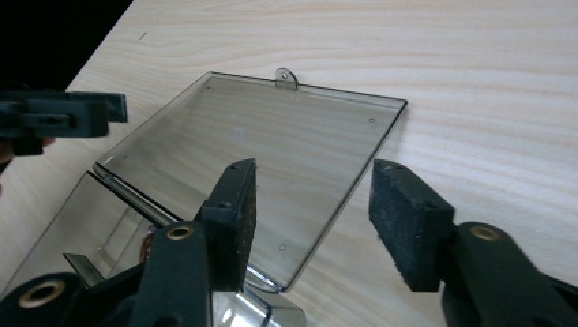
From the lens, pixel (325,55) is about 219 millimetres away.
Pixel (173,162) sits 244 millimetres from the camera.
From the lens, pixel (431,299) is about 127 millimetres away.
